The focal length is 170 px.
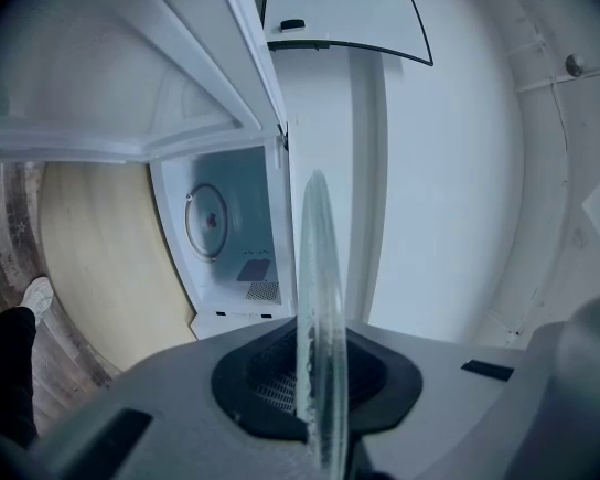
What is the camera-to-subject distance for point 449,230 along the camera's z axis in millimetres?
898

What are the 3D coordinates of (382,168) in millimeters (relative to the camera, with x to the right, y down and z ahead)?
(478, -421, 859)

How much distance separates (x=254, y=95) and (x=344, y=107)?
1063 mm

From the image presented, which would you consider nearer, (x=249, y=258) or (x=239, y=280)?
(x=239, y=280)

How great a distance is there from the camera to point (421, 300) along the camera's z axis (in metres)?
1.079

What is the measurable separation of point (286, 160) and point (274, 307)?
26.3cm

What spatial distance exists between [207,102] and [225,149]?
99mm

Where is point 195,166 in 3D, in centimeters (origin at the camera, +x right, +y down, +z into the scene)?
(-22.1, -15.4, 30.4)

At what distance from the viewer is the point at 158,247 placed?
0.261m

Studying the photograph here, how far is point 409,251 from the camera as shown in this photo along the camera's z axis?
3.109ft

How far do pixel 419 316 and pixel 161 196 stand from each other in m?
1.679

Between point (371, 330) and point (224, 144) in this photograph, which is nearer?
point (371, 330)

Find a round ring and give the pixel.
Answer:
[207, 220]

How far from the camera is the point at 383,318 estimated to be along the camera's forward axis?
3.691 ft

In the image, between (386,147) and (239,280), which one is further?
(386,147)

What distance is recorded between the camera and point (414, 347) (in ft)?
0.196

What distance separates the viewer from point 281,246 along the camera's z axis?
25.9 centimetres

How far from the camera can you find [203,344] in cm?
6.8
